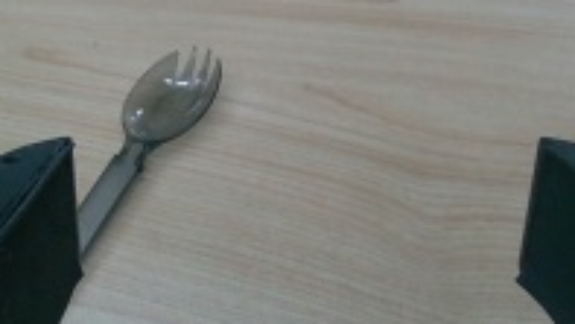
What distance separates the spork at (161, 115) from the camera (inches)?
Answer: 8 in
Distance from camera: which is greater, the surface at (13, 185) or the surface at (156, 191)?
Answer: the surface at (156, 191)
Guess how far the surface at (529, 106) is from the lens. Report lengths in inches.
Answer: 8 in
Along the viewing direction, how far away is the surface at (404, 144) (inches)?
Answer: 8 in
